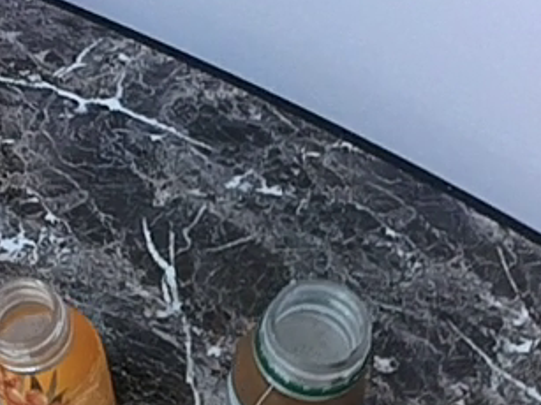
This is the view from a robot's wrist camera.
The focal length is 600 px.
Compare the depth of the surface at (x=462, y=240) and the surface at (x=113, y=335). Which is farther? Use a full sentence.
Comparing how far the surface at (x=462, y=240) and the surface at (x=113, y=335) are from the camera, the farther is the surface at (x=462, y=240).
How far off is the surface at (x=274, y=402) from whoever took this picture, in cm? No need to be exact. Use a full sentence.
The estimated depth of the surface at (x=274, y=402) from the camera is 20 centimeters.
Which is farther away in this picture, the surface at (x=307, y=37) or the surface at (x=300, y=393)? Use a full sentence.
Between the surface at (x=307, y=37) and the surface at (x=300, y=393), the one lying at greater depth is the surface at (x=307, y=37).
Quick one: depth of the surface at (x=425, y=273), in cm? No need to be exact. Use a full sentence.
Relative to the camera, the surface at (x=425, y=273) sits at a depth of 43 centimeters.
